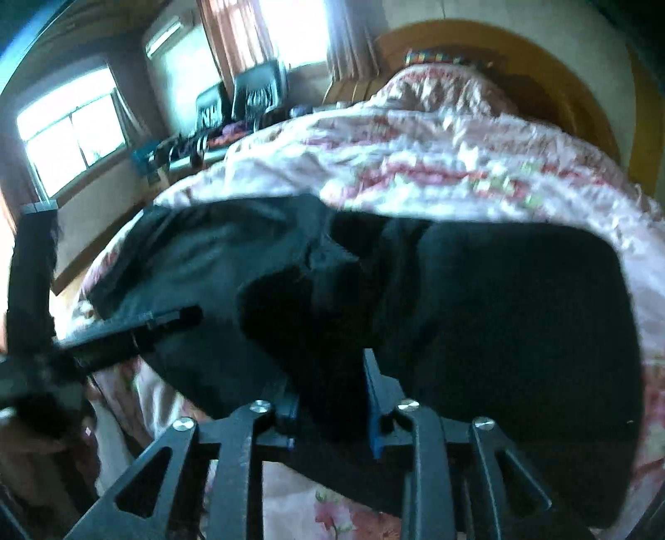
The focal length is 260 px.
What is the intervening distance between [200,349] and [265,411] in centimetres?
13.5

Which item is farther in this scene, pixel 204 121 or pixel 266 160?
pixel 204 121

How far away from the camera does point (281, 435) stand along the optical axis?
70 millimetres

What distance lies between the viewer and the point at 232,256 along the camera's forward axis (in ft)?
0.77

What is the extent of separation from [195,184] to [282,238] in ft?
1.06

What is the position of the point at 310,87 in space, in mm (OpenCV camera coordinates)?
(-157, -1610, 1550)

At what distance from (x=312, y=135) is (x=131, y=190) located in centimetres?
323.9

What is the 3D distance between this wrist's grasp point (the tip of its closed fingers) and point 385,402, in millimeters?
53

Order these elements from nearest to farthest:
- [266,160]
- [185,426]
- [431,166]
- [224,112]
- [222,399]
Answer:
[185,426] → [222,399] → [431,166] → [266,160] → [224,112]

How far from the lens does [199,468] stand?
0.181 ft

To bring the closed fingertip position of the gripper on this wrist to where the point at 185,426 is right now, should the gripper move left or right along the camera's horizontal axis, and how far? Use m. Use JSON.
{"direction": "left", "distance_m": 0.046}

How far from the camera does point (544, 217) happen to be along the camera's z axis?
0.24 m

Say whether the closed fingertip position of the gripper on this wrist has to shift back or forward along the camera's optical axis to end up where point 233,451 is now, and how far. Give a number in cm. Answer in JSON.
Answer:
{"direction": "back", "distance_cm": 7.4}

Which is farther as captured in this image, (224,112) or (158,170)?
(158,170)

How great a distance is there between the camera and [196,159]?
5.686 ft

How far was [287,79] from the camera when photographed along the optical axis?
1.55 meters

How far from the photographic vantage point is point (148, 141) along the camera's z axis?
7.281ft

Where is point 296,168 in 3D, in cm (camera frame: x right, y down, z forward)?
(-6.1, -21.9, 42.0)

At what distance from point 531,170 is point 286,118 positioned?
185.7 centimetres

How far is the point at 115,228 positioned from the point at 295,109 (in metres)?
2.60

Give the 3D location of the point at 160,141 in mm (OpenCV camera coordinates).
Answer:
(-2183, -1916, 2321)

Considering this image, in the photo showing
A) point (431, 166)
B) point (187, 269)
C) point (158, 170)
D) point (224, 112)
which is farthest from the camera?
point (158, 170)

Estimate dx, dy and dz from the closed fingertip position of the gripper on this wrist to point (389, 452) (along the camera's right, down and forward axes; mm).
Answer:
(17, 12, -66)

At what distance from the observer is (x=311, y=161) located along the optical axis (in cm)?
42.3

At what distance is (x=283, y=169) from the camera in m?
0.42

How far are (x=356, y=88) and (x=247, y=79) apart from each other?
0.99 m

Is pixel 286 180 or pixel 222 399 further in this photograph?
pixel 286 180
